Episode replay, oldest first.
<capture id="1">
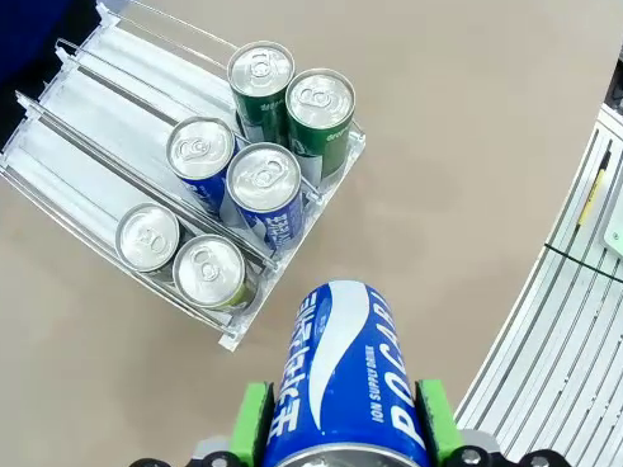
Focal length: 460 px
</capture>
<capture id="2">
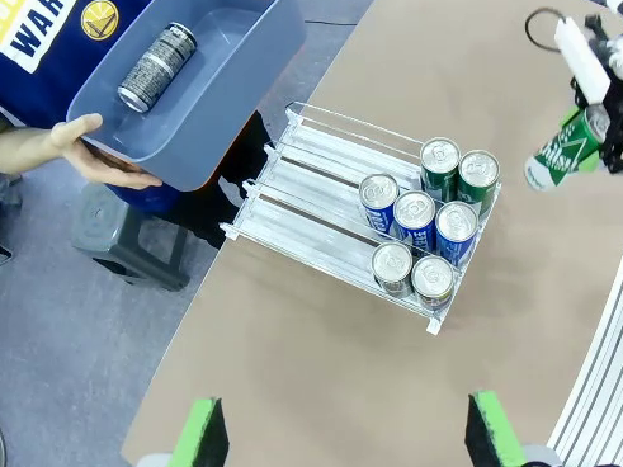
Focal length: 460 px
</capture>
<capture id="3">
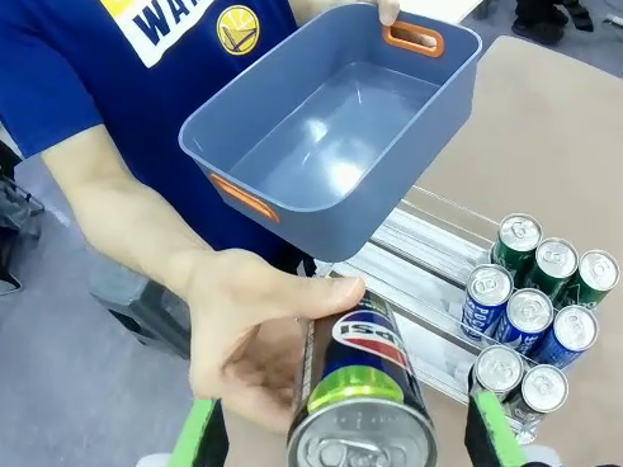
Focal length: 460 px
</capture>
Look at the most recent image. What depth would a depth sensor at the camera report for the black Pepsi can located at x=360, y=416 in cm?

about 16.5 centimetres

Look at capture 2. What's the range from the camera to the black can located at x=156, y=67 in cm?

about 56.7 centimetres

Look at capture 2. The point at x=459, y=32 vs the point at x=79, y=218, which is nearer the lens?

the point at x=459, y=32

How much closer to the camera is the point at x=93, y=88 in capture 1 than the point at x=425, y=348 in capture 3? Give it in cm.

9.8 centimetres

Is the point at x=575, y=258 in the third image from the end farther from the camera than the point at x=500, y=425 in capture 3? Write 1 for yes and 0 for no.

1

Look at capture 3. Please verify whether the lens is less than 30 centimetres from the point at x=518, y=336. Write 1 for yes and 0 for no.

0

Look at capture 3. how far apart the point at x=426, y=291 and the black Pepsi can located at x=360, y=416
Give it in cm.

about 48.1 centimetres

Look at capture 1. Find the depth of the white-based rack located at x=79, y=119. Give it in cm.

about 47.7 centimetres

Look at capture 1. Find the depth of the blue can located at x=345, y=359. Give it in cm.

about 13.8 centimetres

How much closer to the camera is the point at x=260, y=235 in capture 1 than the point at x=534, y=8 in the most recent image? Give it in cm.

164.7 centimetres

